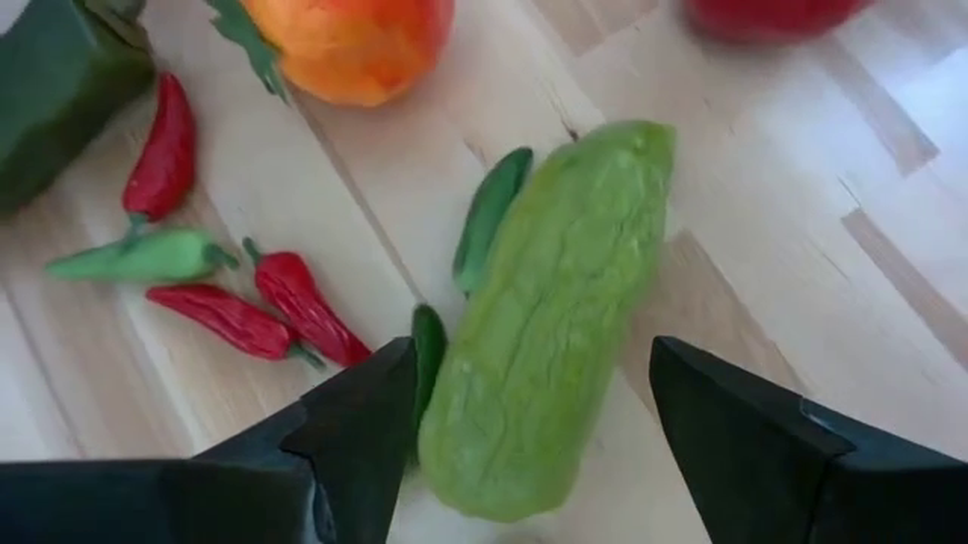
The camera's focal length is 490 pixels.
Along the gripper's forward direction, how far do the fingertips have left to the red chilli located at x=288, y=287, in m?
0.051
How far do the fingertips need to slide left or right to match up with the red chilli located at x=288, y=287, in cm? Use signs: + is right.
-7.5
